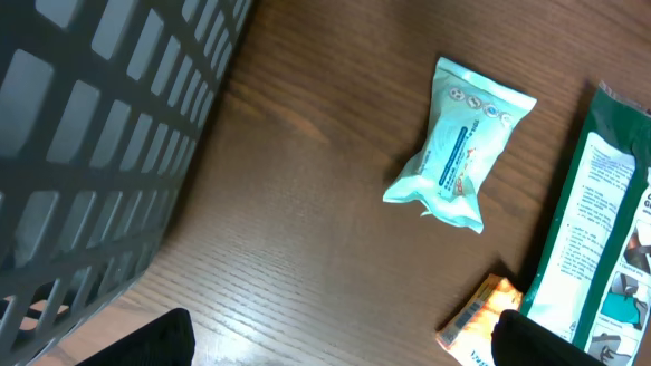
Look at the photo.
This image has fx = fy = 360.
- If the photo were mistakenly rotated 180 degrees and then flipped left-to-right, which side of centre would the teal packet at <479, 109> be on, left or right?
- right
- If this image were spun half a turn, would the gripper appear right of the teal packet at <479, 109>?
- yes
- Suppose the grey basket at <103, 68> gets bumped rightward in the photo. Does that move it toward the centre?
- yes
